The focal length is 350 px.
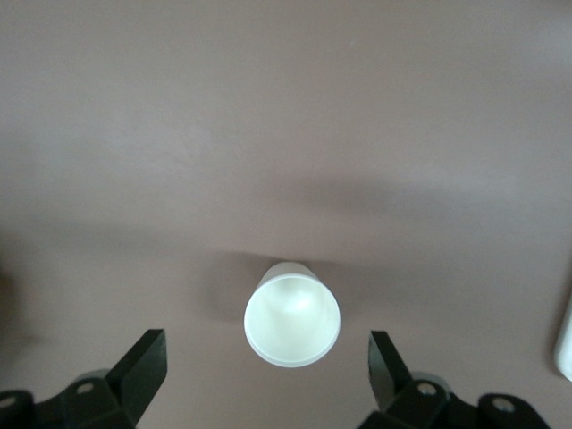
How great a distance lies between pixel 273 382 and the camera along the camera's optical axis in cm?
37.5

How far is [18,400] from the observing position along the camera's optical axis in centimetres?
10.1

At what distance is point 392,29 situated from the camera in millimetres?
332

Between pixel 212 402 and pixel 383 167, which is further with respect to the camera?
pixel 212 402

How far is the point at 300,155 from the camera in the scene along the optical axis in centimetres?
34.4

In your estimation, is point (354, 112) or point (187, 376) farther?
point (187, 376)

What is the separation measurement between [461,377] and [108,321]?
1.277 ft

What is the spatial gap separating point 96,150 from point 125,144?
2.8cm

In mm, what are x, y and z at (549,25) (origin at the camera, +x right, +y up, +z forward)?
(257, 191, 341)

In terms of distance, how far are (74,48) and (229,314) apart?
294 millimetres

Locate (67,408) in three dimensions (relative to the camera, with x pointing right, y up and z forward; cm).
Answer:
(-6.3, -5.5, 9.9)

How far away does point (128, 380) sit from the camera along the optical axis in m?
0.12

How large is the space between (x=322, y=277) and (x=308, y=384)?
12.2 centimetres

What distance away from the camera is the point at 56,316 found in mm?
351

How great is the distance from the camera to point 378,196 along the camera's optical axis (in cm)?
35.4

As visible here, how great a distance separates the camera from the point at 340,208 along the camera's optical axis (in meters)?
0.35

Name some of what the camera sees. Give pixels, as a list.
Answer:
- cup (293, 314)

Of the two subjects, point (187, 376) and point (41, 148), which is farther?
point (187, 376)
